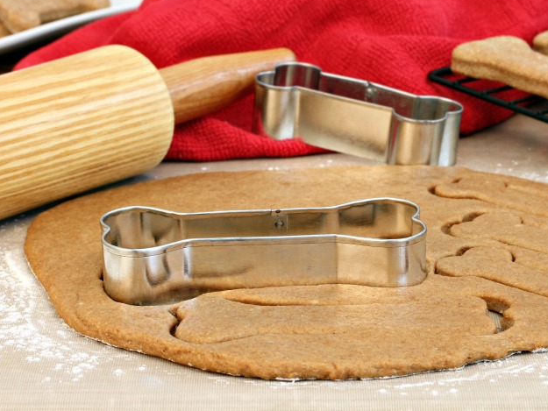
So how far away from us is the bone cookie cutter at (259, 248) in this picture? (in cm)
42.6 cm.
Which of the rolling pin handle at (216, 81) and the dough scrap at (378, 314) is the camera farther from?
The rolling pin handle.
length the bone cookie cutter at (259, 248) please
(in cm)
9.7 cm.
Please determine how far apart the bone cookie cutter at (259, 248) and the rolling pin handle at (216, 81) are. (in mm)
135 mm.
